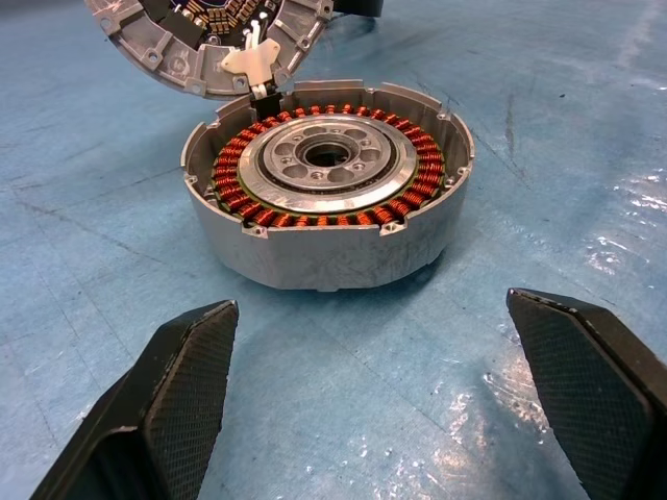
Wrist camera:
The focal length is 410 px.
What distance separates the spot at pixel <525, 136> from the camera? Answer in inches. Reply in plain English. Measured from the camera, the spot at pixel <525, 136> is 7.6 inches away.
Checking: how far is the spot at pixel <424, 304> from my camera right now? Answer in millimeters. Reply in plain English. The estimated depth of the spot at pixel <424, 304> from the camera is 129 millimeters.
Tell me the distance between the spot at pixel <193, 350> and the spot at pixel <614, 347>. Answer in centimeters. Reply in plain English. The estimated distance from the spot at pixel <614, 347> to the spot at pixel <193, 350> is 7.5 centimeters.
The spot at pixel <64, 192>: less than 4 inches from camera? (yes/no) no
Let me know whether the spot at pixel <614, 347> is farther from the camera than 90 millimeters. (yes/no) no
